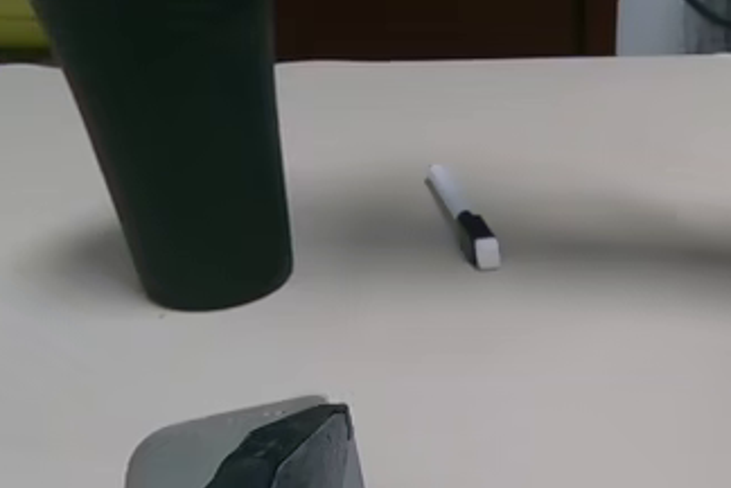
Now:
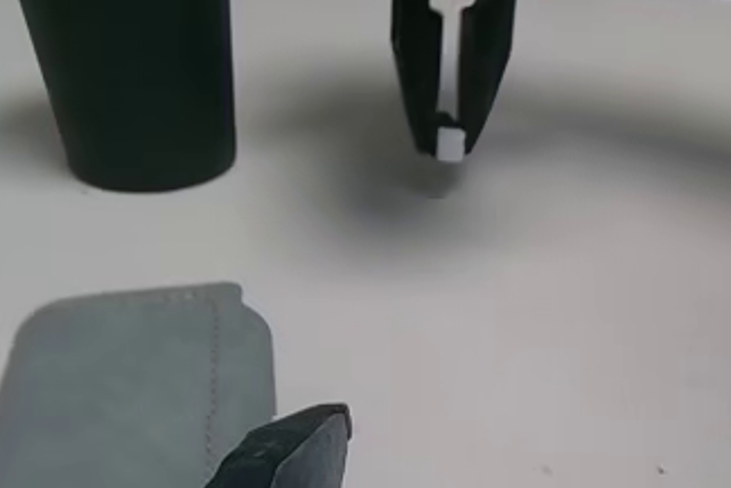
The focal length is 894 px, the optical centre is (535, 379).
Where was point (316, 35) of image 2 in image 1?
[349, 136]
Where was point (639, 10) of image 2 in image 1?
[646, 76]
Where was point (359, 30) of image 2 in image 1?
[388, 127]
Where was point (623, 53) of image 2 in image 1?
[638, 120]
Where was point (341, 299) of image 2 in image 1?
[406, 386]
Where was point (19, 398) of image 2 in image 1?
out of view
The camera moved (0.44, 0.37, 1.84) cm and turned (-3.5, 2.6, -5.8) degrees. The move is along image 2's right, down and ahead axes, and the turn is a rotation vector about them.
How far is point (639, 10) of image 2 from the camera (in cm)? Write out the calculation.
Same point in image 1: (646, 76)
Lens distortion: small
With the camera's turn undone = (646, 76) rotated by (3.5, -2.6, 5.8) degrees = (640, 27)
Disparity in y = 27 - 10 = 17 px
Pixels from centre = 27 - 379 = -352 px
Depth = (focal length × move down - pixels from centre × move ahead) / disparity = (894 × 0.37 - (-352) × 1.84) / 17 = (330.78 - (-647.68)) / 17 = 978.46 / 17 = 57.6 cm
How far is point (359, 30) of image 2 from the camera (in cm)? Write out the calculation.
Same point in image 1: (388, 127)
Lens distortion: small
With the camera's turn undone = (388, 127) rotated by (3.5, -2.6, 5.8) degrees = (373, 49)
Disparity in y = 49 - 30 = 19 px
Pixels from centre = 49 - 379 = -330 px
Depth = (focal length × move down - pixels from centre × move ahead) / disparity = (894 × 0.37 - (-330) × 1.84) / 19 = (330.78 - (-607.2)) / 19 = 937.98 / 19 = 49.4 cm
